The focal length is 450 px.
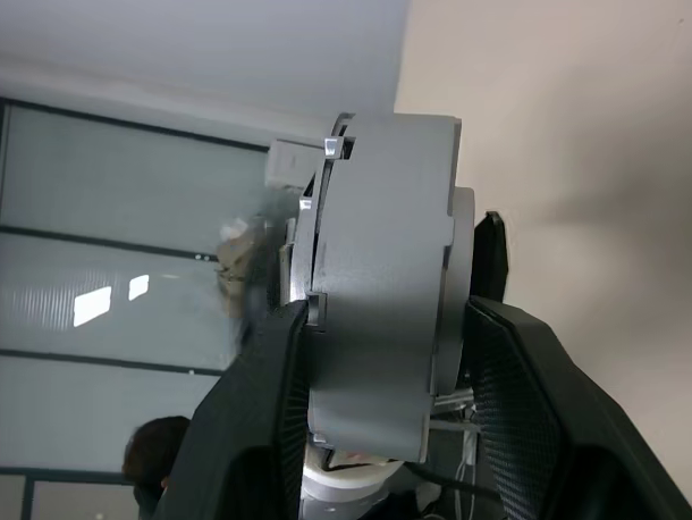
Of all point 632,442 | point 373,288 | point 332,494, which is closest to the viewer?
point 632,442

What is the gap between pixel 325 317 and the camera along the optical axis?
0.292ft

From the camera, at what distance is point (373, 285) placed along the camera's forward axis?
88mm

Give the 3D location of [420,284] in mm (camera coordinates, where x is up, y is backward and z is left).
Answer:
(-5, -86, -14)

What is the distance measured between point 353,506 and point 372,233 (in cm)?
20.0

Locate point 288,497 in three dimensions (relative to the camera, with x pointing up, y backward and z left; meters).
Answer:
(-0.034, -0.063, 0.008)

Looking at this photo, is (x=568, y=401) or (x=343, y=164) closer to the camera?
(x=568, y=401)

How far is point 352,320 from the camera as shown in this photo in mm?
88

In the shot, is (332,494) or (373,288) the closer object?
(373,288)

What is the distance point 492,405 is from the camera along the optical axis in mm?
78

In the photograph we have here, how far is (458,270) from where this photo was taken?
0.293 ft

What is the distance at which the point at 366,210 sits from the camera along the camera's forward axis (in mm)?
92

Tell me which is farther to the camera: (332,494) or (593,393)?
(332,494)

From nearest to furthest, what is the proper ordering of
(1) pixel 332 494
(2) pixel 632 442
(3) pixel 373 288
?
(2) pixel 632 442 < (3) pixel 373 288 < (1) pixel 332 494

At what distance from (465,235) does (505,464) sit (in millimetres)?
43

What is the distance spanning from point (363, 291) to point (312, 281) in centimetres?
1.1

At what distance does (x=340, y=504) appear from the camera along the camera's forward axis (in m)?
0.23

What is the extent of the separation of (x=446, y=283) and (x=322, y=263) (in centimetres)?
2.5

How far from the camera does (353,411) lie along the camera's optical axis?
9.4 centimetres

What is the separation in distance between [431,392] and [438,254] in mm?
28

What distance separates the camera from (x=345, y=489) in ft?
0.73

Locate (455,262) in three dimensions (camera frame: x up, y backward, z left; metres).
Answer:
(-0.001, -0.089, -0.022)
